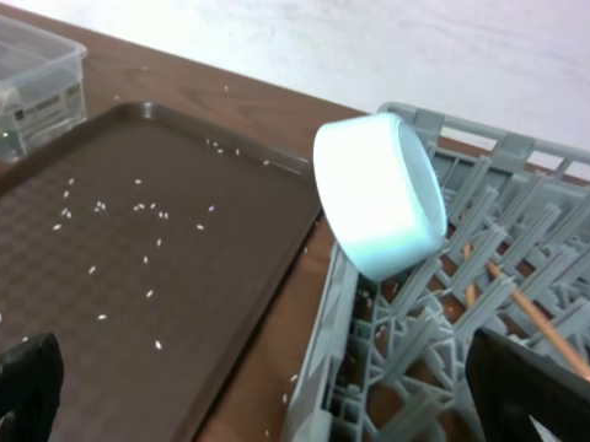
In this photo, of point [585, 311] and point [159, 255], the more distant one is point [159, 255].
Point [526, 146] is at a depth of 439 mm.
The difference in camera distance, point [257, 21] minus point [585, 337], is 232 mm.
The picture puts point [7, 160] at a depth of 403 mm.
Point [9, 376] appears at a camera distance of 71 mm.
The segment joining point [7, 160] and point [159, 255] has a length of 214 mm.
